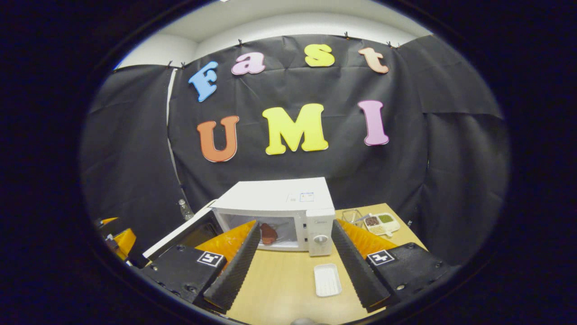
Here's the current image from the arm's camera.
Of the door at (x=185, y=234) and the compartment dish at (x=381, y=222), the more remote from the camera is the compartment dish.
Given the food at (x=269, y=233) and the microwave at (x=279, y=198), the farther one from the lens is the food.
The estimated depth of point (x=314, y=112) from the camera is 30.7 in.
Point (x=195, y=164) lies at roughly 34.0 in from the camera.
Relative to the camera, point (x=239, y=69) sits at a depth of 28.0 in.
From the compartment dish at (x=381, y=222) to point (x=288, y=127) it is 30.6 in.
